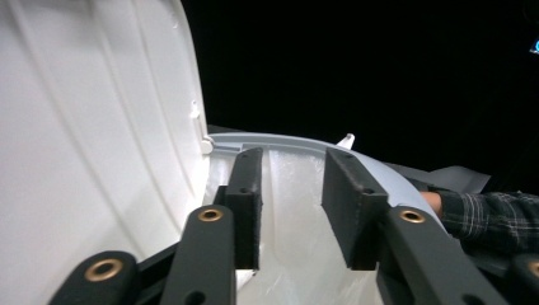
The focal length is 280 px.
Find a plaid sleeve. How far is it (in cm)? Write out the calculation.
Location: (491, 219)
Edge pixels: (488, 245), (489, 193)
Size in pixels = √((489 - 488)² + (245 - 193)²) = 52 px
Physical size ≈ 7.6 cm
Depth = focal length · physical size / size in pixels = 280 · 7.6 / 52 = 40.9 cm
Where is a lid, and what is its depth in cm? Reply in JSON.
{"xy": [106, 145], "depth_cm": 11.0}
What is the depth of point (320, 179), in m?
0.234
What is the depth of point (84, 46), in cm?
9.9
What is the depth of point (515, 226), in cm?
37.6
